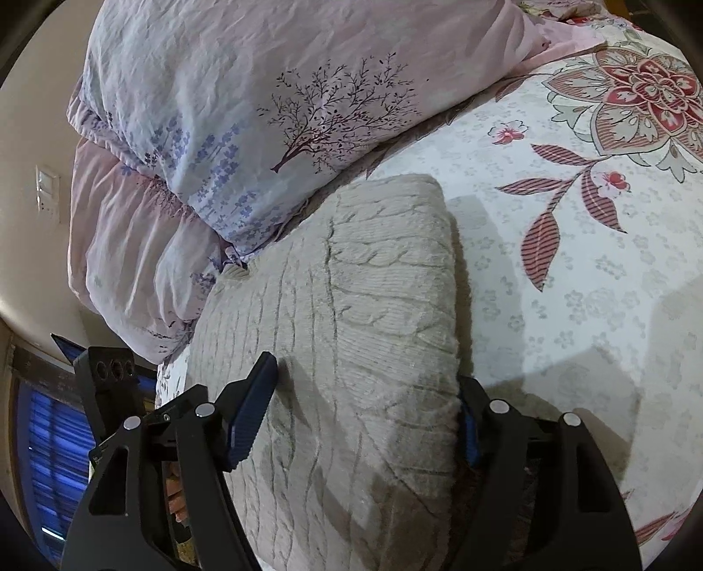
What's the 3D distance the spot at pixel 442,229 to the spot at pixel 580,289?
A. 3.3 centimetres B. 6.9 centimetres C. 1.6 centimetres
B.
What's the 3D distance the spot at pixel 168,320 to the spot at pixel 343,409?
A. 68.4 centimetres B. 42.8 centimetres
B.
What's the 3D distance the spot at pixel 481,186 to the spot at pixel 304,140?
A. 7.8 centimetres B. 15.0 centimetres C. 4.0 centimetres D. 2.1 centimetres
B.
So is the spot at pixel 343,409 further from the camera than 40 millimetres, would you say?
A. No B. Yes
B.
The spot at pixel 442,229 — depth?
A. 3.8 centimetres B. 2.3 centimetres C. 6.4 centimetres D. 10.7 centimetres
D.
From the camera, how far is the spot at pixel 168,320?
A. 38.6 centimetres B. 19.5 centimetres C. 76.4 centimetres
A.
